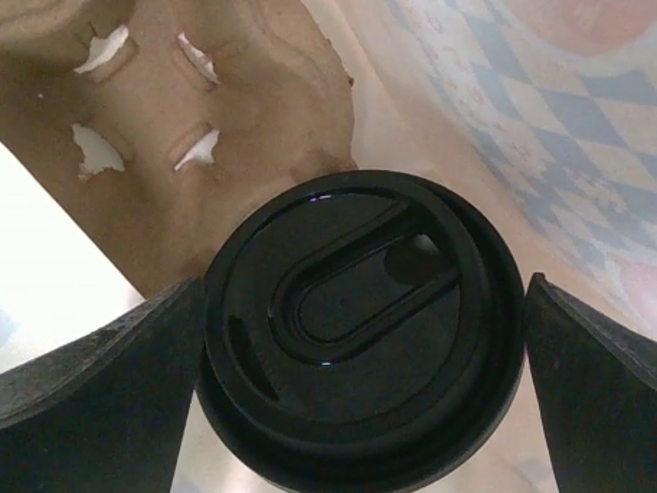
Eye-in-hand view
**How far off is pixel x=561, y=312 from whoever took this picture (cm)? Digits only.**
11.8

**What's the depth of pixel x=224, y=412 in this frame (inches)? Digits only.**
6.4

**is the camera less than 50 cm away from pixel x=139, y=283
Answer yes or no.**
Yes

